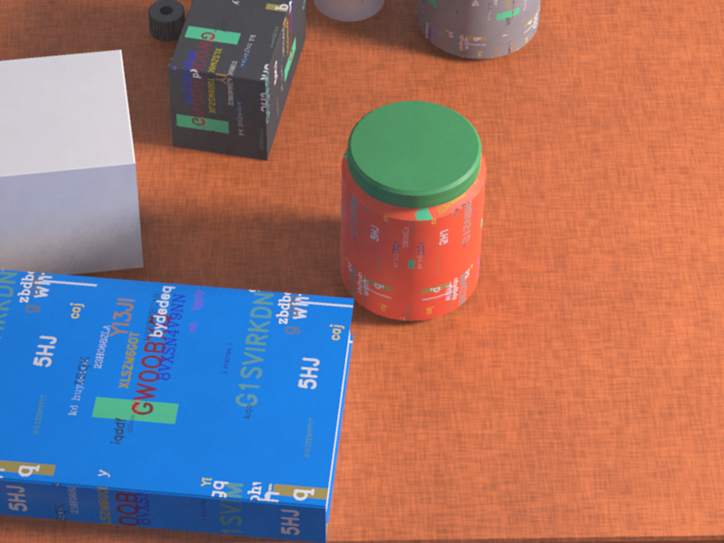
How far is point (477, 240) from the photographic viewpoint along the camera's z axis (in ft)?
5.099

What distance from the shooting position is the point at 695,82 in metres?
1.728

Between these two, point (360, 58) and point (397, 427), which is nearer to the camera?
point (397, 427)

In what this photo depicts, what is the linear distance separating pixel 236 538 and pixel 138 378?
4.57 inches

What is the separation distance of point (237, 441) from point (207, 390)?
43 mm

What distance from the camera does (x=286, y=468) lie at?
1454 millimetres

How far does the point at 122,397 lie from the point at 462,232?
23.0cm

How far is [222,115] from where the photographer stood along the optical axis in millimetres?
1648

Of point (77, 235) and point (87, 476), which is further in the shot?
point (77, 235)

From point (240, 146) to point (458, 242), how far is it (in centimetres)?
20.5

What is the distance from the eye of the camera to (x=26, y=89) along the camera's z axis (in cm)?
157.6

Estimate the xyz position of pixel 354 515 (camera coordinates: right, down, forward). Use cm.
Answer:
(-0.4, 14.4, 147.5)

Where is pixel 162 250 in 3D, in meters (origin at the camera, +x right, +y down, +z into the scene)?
(-0.129, -0.013, 1.616)

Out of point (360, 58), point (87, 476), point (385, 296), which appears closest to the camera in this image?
point (87, 476)

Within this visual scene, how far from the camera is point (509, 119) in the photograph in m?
1.701

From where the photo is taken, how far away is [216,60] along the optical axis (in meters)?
1.628

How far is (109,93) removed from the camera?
1574mm
